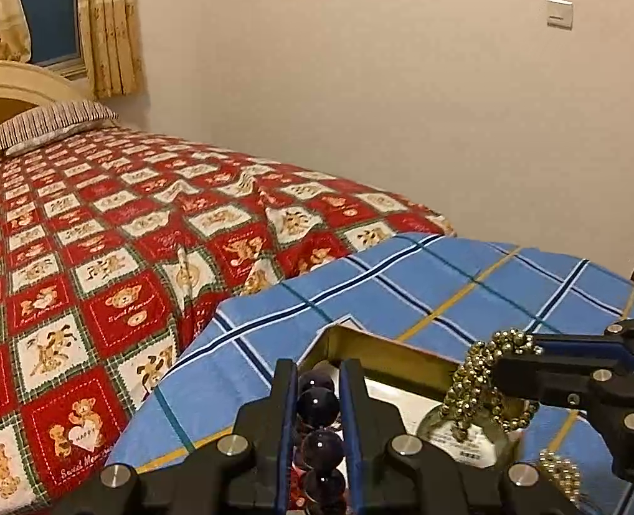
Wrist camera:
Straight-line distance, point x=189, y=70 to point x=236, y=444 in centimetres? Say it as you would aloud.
Two hundred forty-eight centimetres
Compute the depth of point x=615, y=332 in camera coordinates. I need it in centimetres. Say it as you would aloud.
Eleven centimetres
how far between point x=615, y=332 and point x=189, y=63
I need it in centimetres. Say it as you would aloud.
Two hundred forty-eight centimetres
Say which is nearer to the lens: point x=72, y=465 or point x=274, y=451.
Point x=274, y=451
